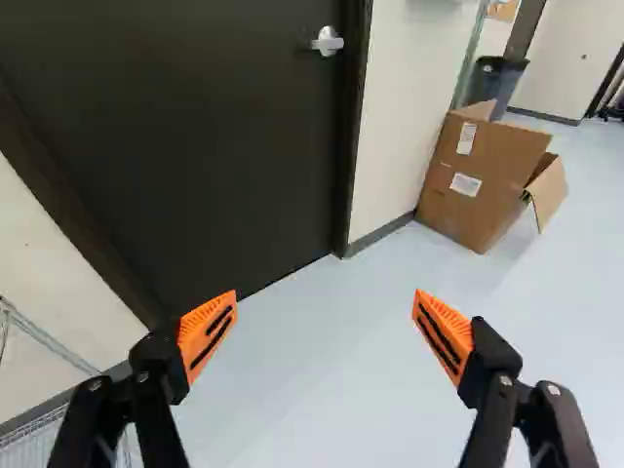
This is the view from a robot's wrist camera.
<question>Which is farther out, the spot at pixel (188, 369) or the spot at pixel (319, 209)?</question>
<answer>The spot at pixel (319, 209)</answer>
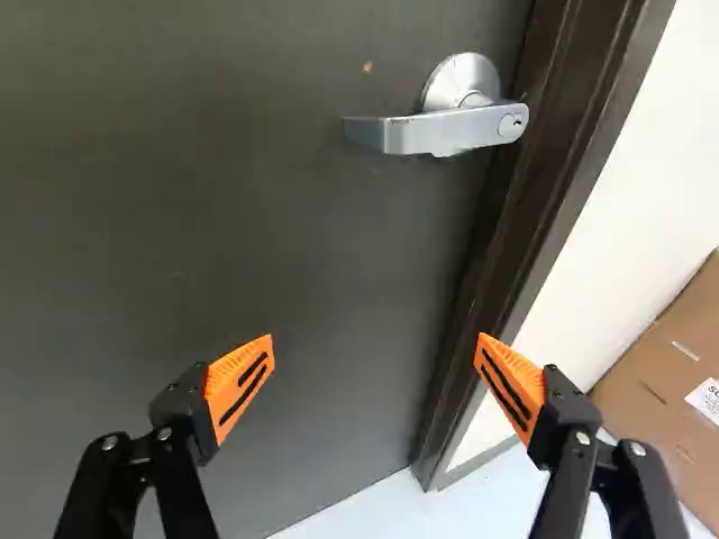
<question>Which is farther out, the spot at pixel (133, 58) or the spot at pixel (334, 386)?</question>
<answer>The spot at pixel (334, 386)</answer>
